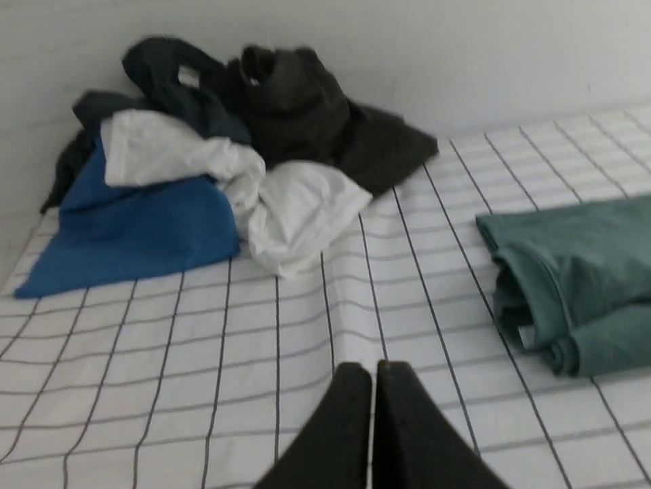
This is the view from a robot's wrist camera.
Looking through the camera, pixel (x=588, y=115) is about 790 millimetres away.
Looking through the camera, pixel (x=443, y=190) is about 666 millimetres away.
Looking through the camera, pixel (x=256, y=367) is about 483 millimetres away.
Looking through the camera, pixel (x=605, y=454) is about 378 millimetres away.
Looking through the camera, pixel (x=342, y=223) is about 626 millimetres away.
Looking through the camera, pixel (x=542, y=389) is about 425 millimetres away.
